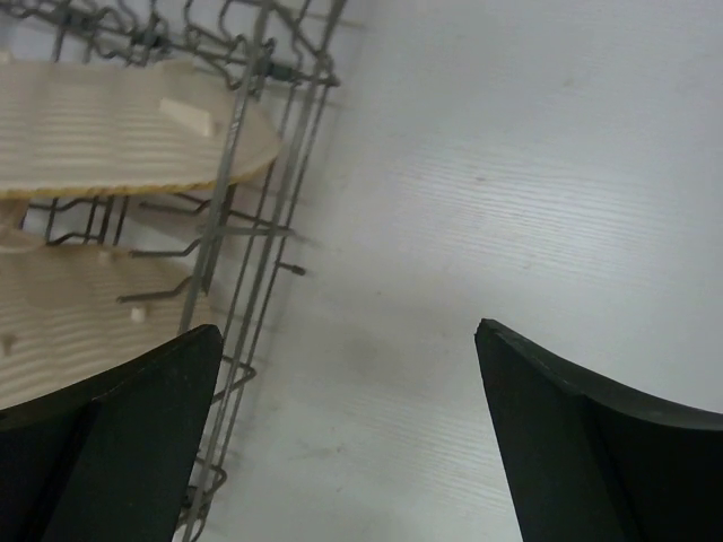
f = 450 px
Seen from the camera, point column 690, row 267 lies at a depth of 30.9 cm.
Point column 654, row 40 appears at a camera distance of 30.6 cm.
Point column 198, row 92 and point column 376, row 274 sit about 18.2 cm from each other.
